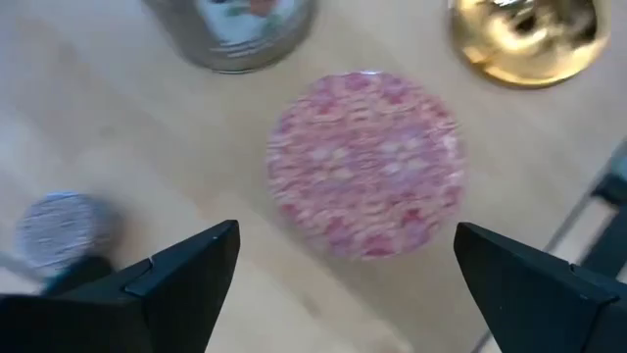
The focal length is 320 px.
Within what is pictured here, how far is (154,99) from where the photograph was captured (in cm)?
30.9

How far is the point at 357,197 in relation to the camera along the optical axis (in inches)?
3.84

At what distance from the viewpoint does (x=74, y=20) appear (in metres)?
0.33

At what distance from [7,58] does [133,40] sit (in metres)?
0.13

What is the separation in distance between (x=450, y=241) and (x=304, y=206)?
21.4 cm

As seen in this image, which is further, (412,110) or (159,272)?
(412,110)

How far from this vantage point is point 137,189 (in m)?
0.29

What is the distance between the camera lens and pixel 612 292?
0.06 meters

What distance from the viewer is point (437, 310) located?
0.861 feet

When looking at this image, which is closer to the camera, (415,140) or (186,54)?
(415,140)

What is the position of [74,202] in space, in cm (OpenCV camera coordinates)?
(-19.5, 1.8, 25.3)

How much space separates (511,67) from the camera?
5.57 inches

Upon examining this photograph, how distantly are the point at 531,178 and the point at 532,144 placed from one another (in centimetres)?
1.6

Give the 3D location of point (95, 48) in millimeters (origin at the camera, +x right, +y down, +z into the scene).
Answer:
(-228, -135, 323)

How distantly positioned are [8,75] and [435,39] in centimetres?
41.0

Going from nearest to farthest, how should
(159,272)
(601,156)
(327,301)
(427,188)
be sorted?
(159,272)
(427,188)
(601,156)
(327,301)

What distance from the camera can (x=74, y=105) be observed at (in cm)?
31.1
